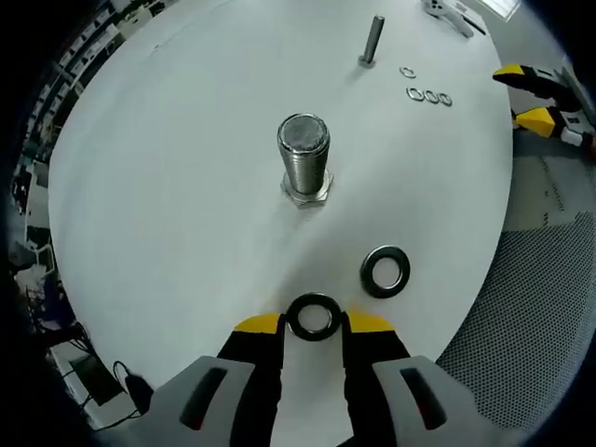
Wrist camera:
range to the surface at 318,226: 126 mm
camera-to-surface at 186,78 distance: 141 mm
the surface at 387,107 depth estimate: 134 mm
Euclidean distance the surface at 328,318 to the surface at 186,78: 273 mm
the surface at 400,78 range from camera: 138 mm
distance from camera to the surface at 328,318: 121 mm
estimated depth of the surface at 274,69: 139 mm
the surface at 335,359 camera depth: 118 mm
